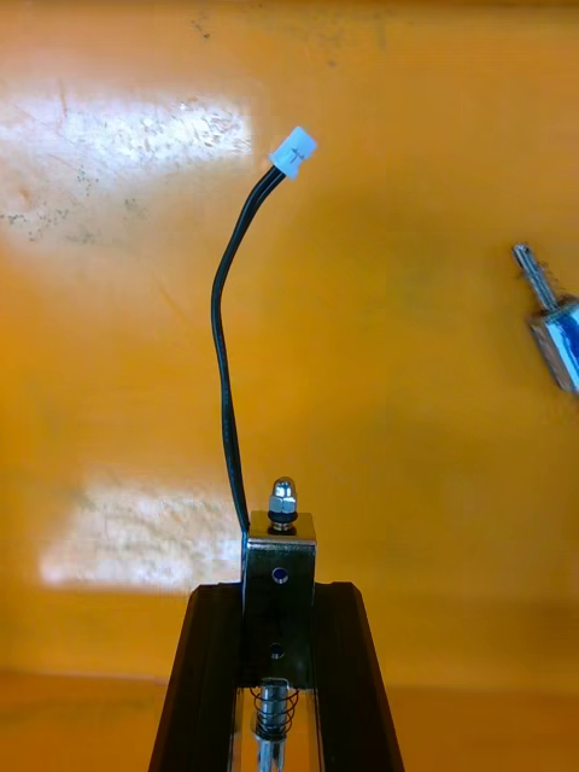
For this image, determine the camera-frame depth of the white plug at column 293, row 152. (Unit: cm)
Estimated at 14.8 cm.
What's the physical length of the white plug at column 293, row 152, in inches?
0.5 in, roughly.
